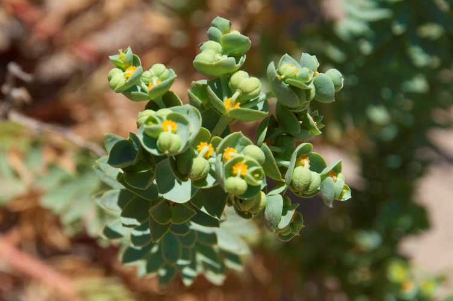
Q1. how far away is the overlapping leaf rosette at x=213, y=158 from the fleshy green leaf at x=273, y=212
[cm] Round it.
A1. about 2 centimetres

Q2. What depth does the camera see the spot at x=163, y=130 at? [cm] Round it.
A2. about 13 centimetres

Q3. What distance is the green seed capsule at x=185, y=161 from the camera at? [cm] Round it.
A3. about 14 centimetres

